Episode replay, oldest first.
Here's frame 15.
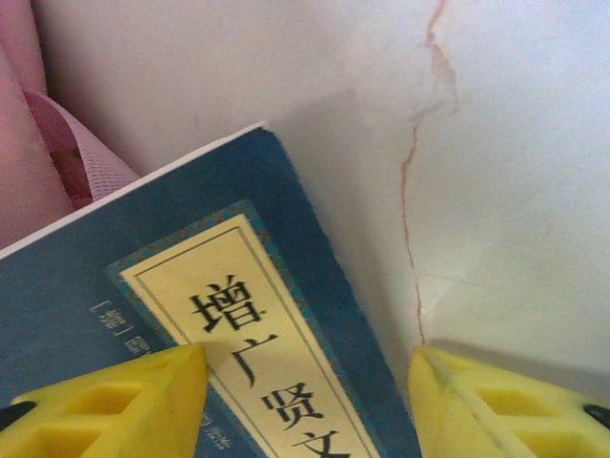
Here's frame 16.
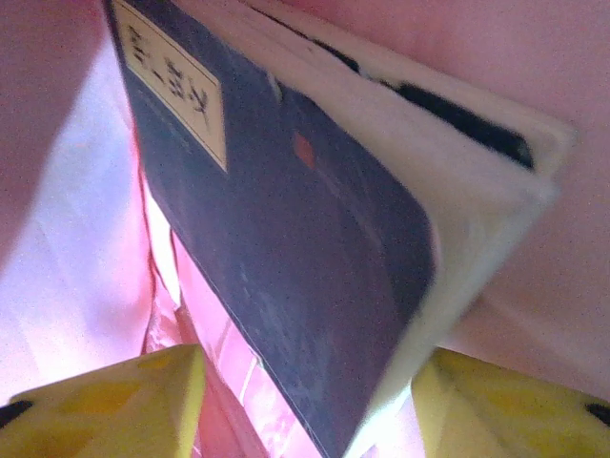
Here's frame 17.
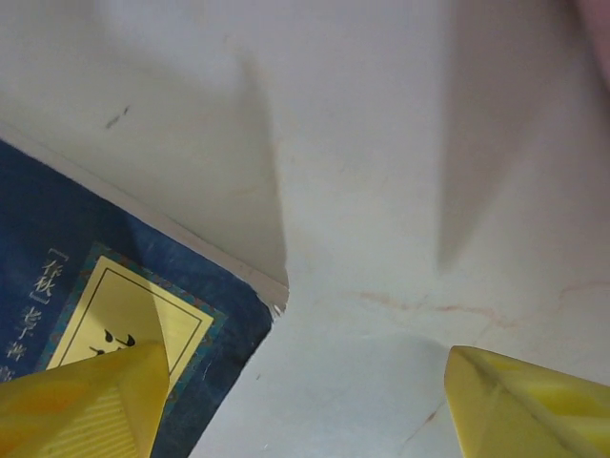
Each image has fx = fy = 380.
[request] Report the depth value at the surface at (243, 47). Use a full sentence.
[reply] The distance from the camera to the surface at (243, 47) comes out to 8.3 cm.
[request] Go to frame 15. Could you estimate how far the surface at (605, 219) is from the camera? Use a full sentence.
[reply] Looking through the camera, the surface at (605, 219) is about 6.1 cm away.
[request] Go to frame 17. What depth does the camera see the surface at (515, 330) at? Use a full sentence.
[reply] The camera sees the surface at (515, 330) at a depth of 10.0 cm.
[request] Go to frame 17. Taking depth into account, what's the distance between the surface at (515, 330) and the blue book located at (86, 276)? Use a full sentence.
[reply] The estimated distance from the blue book located at (86, 276) to the surface at (515, 330) is 11.1 cm.
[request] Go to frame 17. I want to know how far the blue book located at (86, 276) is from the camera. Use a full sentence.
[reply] The distance from the camera to the blue book located at (86, 276) comes out to 9.0 cm.
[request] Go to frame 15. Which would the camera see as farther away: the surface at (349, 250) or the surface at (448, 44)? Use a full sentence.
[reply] Between the surface at (349, 250) and the surface at (448, 44), the more distant from the lens is the surface at (349, 250).
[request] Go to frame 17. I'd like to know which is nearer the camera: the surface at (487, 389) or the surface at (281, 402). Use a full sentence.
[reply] In the comparison between the surface at (487, 389) and the surface at (281, 402), the closer to the camera is the surface at (487, 389).
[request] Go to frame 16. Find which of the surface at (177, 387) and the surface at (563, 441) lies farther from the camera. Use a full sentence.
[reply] Of the surface at (177, 387) and the surface at (563, 441), the one with the larger depth is the surface at (177, 387).
